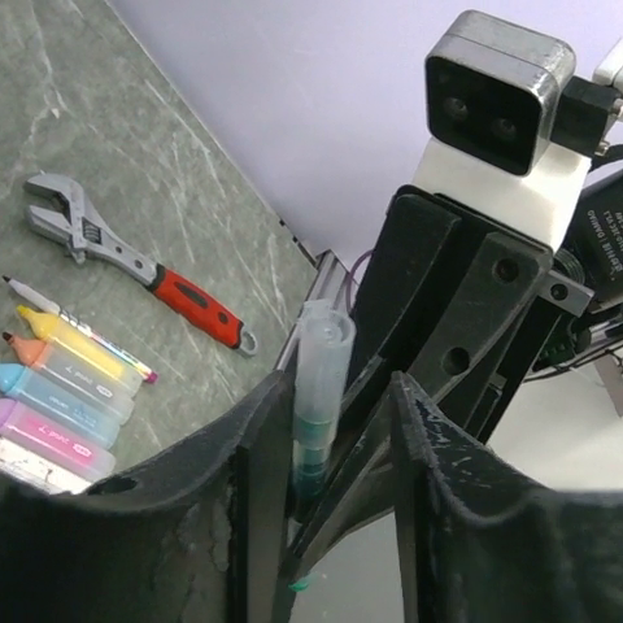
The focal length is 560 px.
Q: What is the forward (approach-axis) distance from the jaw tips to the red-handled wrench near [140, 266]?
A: Around 26.2 cm
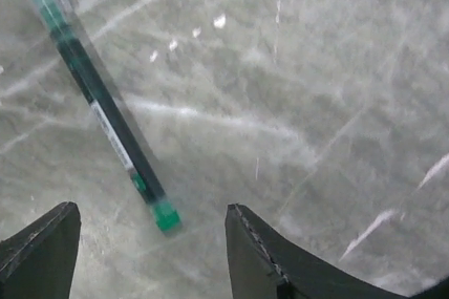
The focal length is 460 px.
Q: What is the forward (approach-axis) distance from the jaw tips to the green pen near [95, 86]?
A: Around 5.8 cm
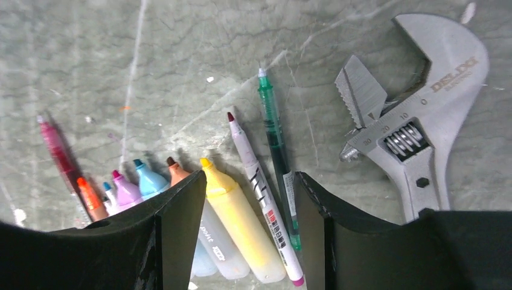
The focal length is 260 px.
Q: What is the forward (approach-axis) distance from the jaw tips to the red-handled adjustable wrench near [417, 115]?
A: Around 0.6 cm
